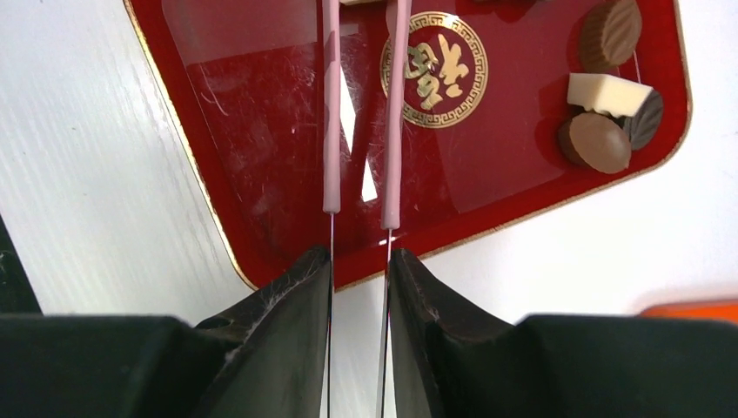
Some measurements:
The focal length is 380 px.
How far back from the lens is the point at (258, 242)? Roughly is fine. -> 0.18 m
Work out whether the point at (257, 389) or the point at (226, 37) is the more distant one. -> The point at (226, 37)
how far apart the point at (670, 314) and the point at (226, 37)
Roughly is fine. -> 0.29 m
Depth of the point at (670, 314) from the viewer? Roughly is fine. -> 0.22 m
